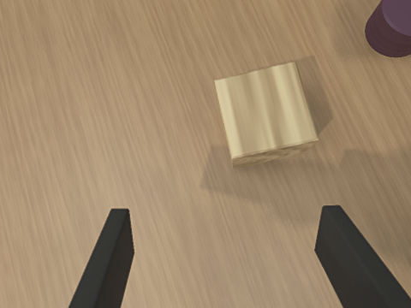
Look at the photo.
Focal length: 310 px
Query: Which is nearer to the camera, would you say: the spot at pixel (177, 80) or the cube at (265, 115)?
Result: The cube at (265, 115)
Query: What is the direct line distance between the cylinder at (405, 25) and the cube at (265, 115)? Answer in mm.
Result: Approx. 86 mm
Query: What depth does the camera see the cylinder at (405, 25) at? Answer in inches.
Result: Approx. 6.1 in
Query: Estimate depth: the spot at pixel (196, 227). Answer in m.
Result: Approx. 0.170 m
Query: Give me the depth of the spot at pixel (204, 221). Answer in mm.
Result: Approx. 170 mm
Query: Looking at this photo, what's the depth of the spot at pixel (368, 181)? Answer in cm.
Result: Approx. 16.5 cm
